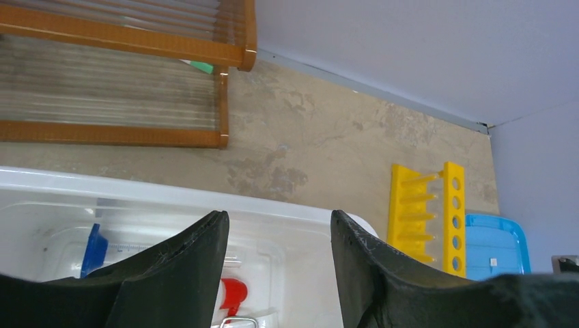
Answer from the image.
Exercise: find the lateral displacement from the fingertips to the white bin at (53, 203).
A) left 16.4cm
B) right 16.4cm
A) left 16.4cm
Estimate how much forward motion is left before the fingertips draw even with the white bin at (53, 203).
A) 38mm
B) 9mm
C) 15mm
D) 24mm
A) 38mm
